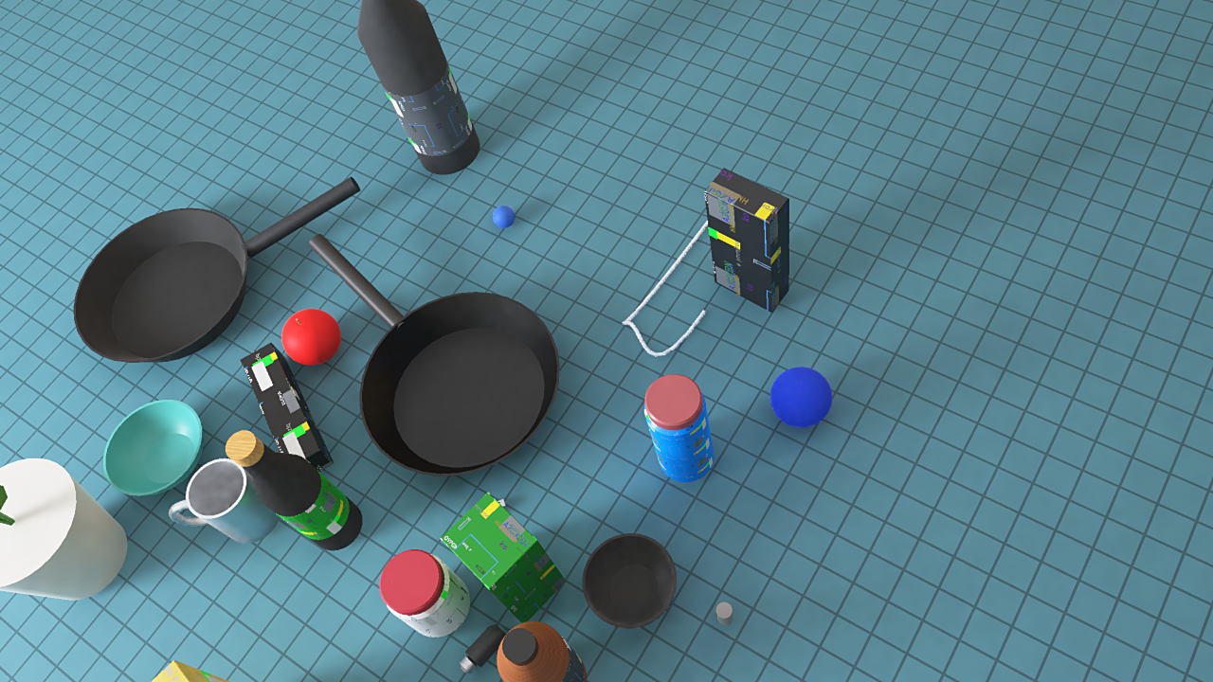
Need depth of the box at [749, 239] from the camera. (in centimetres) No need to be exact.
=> 106cm
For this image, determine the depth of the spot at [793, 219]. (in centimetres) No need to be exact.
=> 122cm
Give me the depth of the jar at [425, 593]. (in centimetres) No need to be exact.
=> 96cm
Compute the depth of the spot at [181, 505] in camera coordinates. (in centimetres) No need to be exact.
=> 108cm
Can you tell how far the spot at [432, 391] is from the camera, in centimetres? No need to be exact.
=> 118cm
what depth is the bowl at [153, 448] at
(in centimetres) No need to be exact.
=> 120cm
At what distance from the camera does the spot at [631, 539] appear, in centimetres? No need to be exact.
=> 102cm
